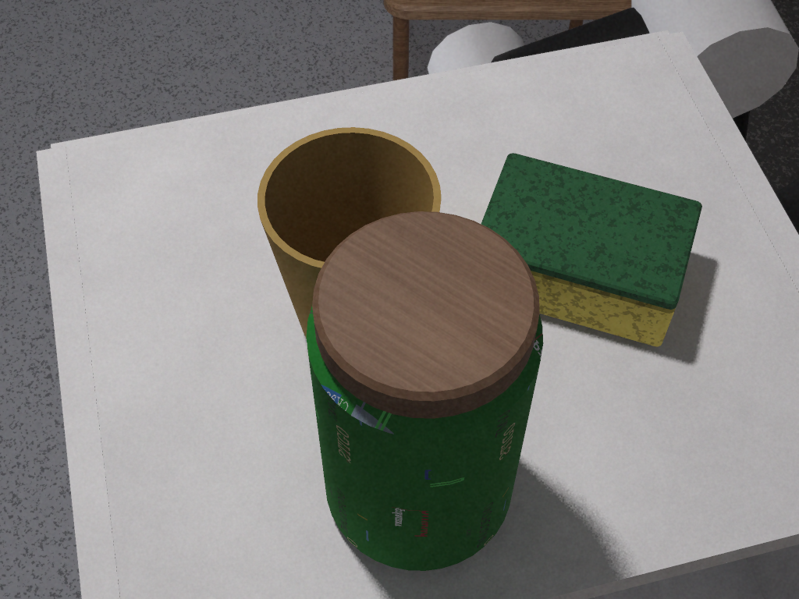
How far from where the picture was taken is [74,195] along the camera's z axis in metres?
0.55

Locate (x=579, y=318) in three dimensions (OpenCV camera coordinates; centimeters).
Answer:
(8.1, 0.9, 50.1)

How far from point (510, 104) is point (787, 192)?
2.632 ft

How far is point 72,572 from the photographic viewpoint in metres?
1.78

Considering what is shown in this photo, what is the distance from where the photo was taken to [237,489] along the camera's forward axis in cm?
46.2

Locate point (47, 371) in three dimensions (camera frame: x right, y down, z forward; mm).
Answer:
(-628, 129, 1984)

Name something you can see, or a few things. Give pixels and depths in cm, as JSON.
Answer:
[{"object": "sponge", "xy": [596, 245], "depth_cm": 48.6}]

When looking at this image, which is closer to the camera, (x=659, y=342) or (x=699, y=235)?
(x=659, y=342)

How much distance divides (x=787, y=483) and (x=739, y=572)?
0.639 feet

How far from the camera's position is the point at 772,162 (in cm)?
132.4

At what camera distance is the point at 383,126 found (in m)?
0.57

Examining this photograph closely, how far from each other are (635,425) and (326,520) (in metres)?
0.14

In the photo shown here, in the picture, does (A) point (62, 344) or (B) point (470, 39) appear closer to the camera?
(A) point (62, 344)

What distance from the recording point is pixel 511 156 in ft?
1.69

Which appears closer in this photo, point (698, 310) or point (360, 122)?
point (698, 310)

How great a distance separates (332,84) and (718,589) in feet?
6.17

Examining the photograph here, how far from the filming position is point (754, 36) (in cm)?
78.9

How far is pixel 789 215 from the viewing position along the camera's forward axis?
1.26 m
